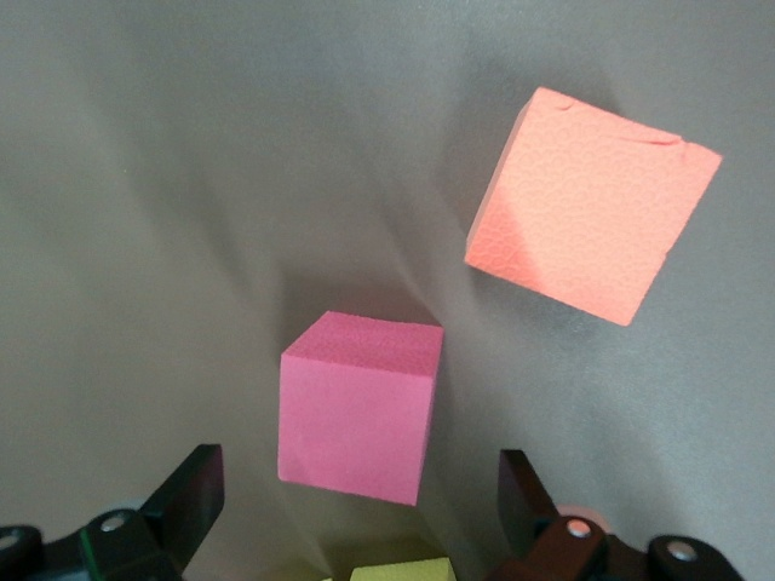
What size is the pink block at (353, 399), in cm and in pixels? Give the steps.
Actual size: about 7.8 cm
Edges: (340, 490), (366, 318)
Apparent size = sqrt((366 - 340)^2 + (490 - 318)^2) = 174 px
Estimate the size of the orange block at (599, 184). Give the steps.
Actual size: about 5.8 cm
Edges: (553, 297), (626, 120)
Apparent size = sqrt((626 - 553)^2 + (297 - 120)^2) = 191 px
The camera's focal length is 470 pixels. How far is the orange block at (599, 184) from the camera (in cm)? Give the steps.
Depth = focal length * actual size / apparent size = 470 * 5.8 / 191 = 14.3 cm
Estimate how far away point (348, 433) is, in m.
0.19
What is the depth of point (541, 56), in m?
0.19
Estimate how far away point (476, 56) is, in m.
0.20
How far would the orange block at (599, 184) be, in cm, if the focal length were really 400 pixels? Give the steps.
Depth = focal length * actual size / apparent size = 400 * 5.8 / 191 = 12.1 cm
